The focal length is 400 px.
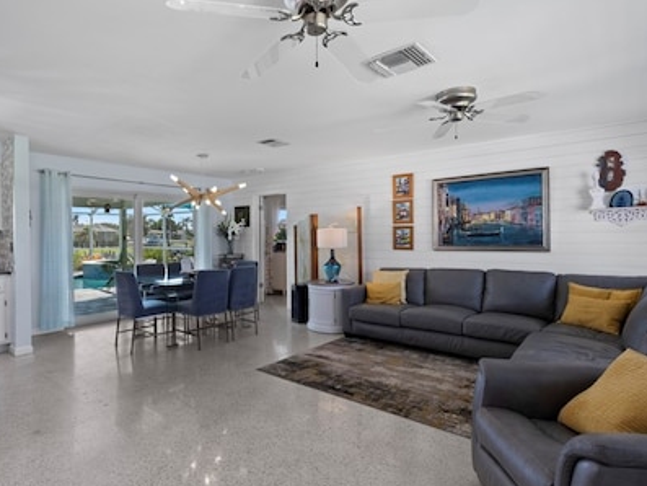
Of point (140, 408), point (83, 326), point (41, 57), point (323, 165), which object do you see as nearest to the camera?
point (41, 57)

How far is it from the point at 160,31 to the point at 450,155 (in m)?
4.19

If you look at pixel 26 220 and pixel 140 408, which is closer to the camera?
pixel 140 408

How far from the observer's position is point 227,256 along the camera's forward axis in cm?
798

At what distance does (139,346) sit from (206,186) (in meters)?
3.90

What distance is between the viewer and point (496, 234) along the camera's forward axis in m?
5.21

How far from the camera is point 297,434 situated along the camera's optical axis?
2.59 metres

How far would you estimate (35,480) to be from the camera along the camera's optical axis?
1.91 m

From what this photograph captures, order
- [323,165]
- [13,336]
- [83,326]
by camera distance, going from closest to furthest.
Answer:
[13,336] < [83,326] < [323,165]

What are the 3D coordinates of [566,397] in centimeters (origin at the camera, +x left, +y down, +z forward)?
(-111, 72, 206)

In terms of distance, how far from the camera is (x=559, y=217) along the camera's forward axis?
4.87 m

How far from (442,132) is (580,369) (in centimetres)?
244

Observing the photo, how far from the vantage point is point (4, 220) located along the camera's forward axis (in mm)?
4165

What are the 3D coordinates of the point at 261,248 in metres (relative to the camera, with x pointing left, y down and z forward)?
(1.25, 0.11, 7.54)

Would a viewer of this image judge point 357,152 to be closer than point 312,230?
Yes

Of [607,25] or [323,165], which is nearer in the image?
[607,25]

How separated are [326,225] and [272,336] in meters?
2.12

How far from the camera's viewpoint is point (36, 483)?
1885 mm

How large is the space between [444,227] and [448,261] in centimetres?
46

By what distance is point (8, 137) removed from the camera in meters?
3.95

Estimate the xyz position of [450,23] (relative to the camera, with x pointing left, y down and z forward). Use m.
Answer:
(-0.66, -1.19, 2.28)

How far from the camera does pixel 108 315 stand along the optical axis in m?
5.96

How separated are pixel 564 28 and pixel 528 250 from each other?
10.1 ft
